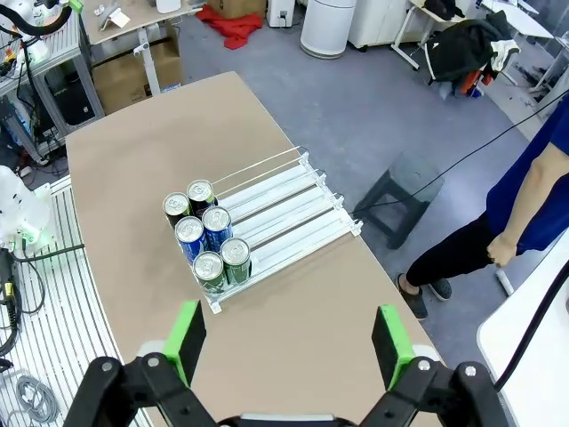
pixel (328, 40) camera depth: 88 in
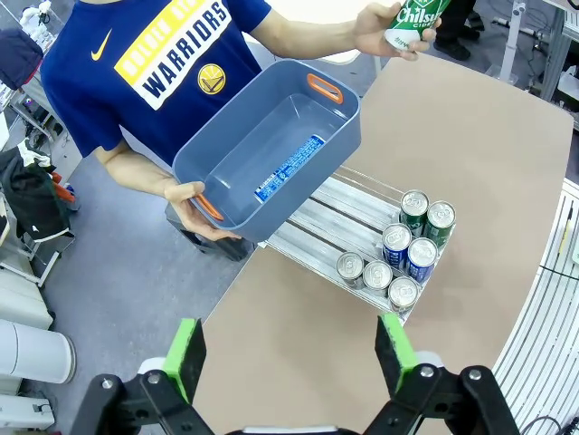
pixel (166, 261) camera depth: 76 in
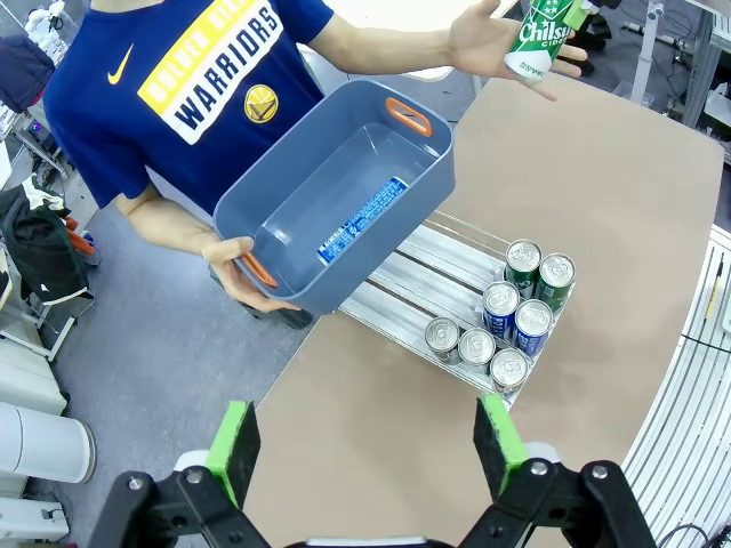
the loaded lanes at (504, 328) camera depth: 23 in
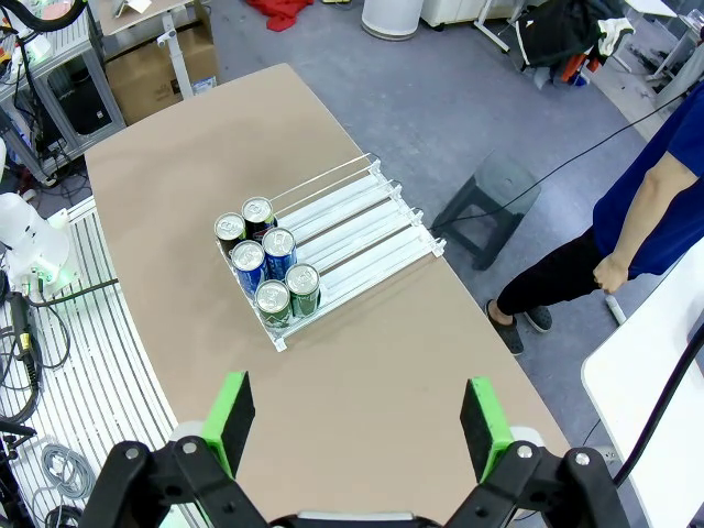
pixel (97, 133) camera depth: 67 in
